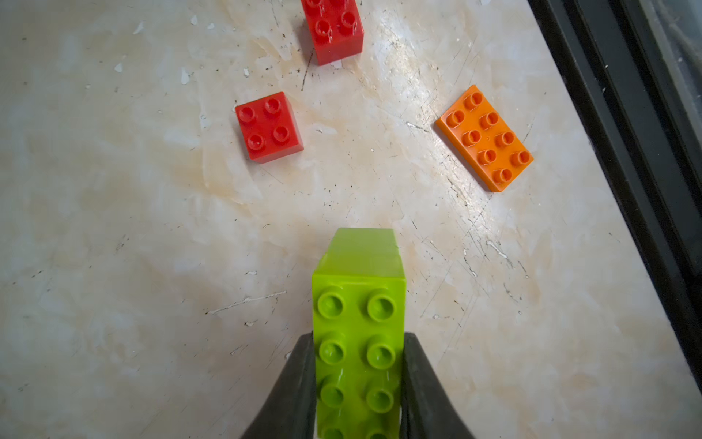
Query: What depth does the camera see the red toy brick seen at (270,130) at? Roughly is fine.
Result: about 0.15 metres
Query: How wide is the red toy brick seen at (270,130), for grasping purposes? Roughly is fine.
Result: about 0.03 metres
